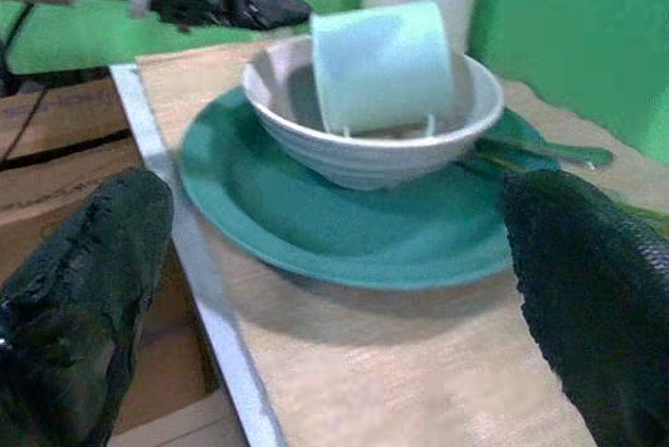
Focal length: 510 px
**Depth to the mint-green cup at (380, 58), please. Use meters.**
0.294 m

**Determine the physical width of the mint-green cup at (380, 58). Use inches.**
3.1 in

